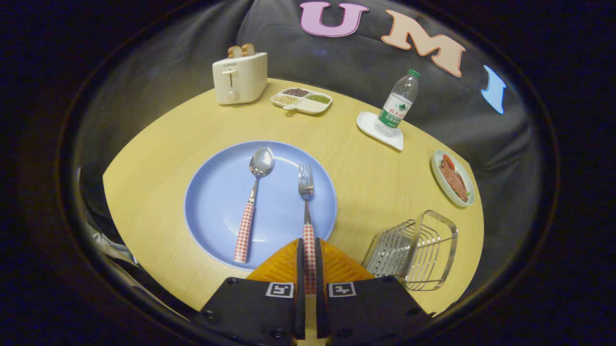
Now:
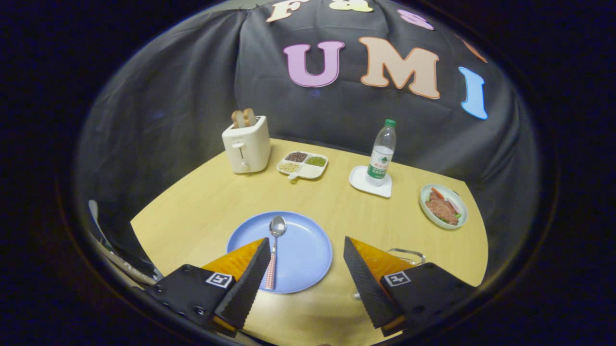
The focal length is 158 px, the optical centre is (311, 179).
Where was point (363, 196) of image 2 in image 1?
[372, 142]
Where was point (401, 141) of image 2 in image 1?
[415, 101]
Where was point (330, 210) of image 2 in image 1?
[332, 150]
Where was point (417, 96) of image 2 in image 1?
[439, 68]
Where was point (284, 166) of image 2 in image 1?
[280, 98]
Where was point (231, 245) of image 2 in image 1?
[197, 182]
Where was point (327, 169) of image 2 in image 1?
[331, 107]
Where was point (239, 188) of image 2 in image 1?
[222, 120]
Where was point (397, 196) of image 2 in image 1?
[408, 152]
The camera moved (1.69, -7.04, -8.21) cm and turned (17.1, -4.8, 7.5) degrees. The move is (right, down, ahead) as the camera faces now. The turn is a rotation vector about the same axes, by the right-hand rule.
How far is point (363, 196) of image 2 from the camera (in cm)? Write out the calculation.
Match in image 1: (372, 142)
Lens distortion: too large to triangulate
Depth by eye ≈ 43.1 cm
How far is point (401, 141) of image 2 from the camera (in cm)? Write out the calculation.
Match in image 1: (415, 101)
Lens distortion: too large to triangulate
Depth by eye ≈ 58.2 cm
